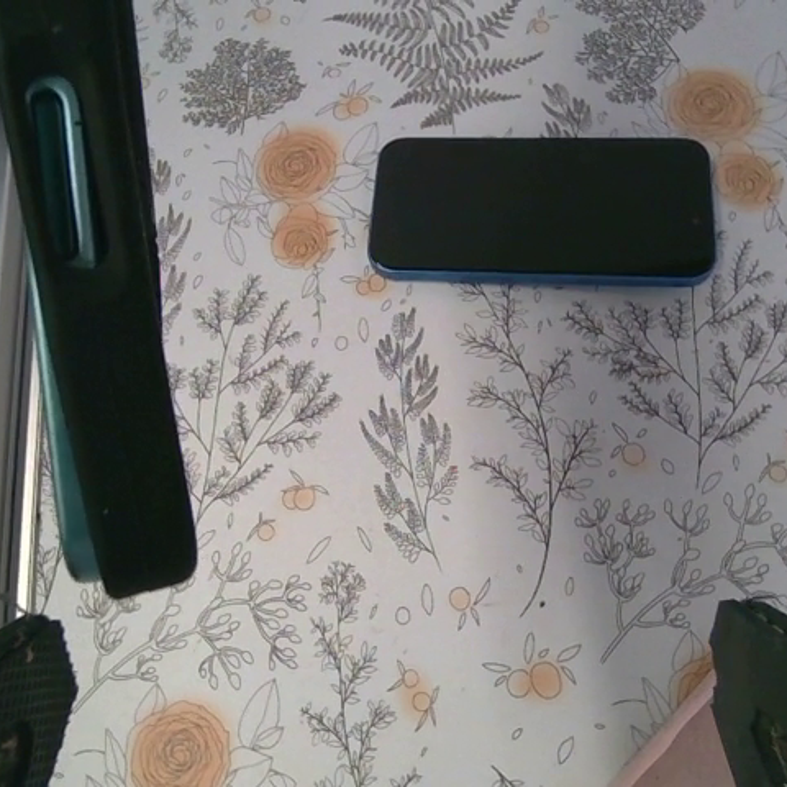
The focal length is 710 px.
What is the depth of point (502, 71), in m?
0.34
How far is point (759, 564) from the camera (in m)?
0.26
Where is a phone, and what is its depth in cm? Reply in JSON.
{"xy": [520, 212], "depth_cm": 30.8}
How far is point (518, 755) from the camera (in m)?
0.25
